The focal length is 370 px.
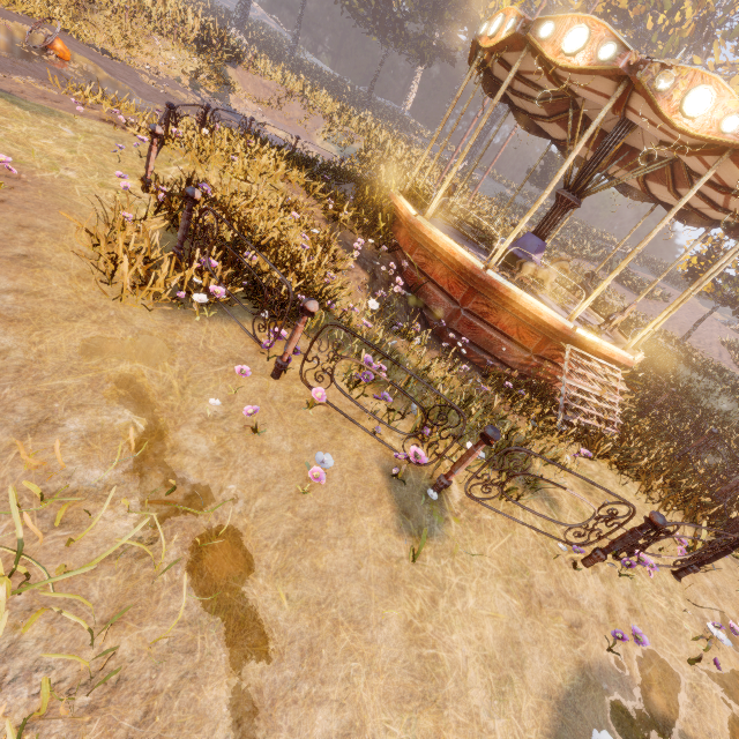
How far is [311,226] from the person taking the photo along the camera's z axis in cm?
771

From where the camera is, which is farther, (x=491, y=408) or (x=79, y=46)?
(x=79, y=46)

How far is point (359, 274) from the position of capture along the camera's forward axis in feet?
25.7

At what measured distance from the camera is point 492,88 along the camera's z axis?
10391 millimetres

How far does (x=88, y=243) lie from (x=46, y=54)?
35.8ft

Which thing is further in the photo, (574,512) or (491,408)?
(491,408)

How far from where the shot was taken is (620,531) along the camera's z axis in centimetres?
513

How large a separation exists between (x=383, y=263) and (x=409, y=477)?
5890mm

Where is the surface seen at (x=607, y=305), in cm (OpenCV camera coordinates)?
(1073, -288, 1662)

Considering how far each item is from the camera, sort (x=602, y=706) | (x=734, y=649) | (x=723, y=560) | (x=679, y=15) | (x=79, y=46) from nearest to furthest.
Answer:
(x=602, y=706) < (x=734, y=649) < (x=723, y=560) < (x=79, y=46) < (x=679, y=15)

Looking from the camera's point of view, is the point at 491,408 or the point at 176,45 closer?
the point at 491,408

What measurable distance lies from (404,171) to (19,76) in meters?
13.8

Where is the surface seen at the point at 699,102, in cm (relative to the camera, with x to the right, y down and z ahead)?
(469, -381, 526)

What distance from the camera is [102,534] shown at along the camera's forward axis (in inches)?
83.5

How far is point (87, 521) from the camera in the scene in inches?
83.4

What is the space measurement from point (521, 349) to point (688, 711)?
581cm

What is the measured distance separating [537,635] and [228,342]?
155 inches

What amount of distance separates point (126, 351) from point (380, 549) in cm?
270

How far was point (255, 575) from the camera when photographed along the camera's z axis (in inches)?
93.9

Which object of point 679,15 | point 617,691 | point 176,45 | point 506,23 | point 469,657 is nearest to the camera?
point 469,657

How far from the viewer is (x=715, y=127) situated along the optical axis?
5.38 m

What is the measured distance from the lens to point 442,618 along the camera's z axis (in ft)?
9.16

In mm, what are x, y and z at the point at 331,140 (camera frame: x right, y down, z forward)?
(-2236, -13657, 22016)
